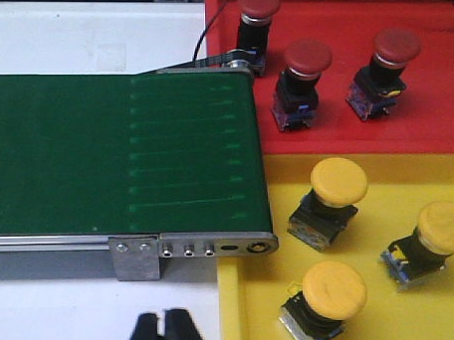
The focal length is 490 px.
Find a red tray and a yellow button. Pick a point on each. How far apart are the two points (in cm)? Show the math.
Red tray: pixel (436, 117), depth ≈ 46.1 cm
Yellow button: pixel (335, 289), depth ≈ 29.7 cm
Difference in the image plane ≈ 20.4 cm
Depth difference = 46.1 - 29.7 = 16.4 cm
Straight-line distance = sqrt(difference in the image plane^2 + depth difference^2) = sqrt(20.4^2 + 16.4^2) = 26.2 cm
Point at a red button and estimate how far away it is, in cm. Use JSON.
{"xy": [398, 46], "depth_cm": 40.0}
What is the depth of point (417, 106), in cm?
46.9
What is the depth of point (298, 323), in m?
0.34
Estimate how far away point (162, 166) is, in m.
0.35
